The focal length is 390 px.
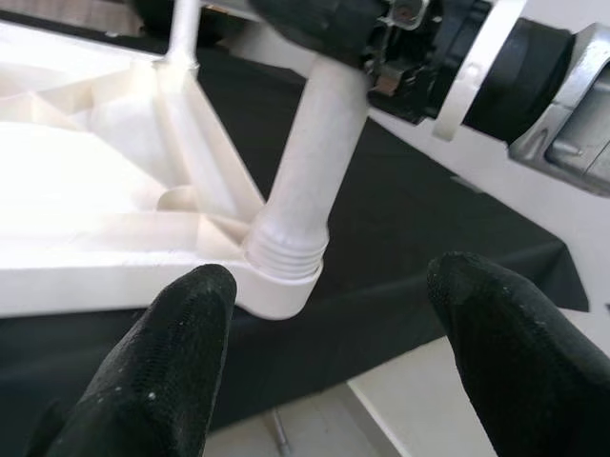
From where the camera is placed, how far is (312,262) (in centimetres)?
26.6

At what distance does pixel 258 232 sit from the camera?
0.839 ft

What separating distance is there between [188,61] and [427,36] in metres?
0.438

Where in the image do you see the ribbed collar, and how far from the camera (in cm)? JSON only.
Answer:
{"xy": [285, 260], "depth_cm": 25.5}

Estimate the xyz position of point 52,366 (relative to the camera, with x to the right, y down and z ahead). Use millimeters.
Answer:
(-133, 72, 201)

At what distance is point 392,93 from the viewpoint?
0.181m

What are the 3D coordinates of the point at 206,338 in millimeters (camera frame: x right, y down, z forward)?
(-20, 22, 76)

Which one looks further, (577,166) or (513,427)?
(577,166)

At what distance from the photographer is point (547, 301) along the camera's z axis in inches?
2.86

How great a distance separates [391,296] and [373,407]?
0.670 meters

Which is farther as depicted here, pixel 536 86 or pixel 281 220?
pixel 281 220

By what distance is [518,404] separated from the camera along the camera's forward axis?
0.218 feet

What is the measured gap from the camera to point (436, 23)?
0.513ft

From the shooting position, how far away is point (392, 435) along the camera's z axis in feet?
2.911

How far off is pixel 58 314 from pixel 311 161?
0.169 metres

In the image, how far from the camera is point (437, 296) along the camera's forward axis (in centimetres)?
9.6

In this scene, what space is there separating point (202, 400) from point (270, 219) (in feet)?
0.604

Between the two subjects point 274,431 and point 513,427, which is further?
point 274,431
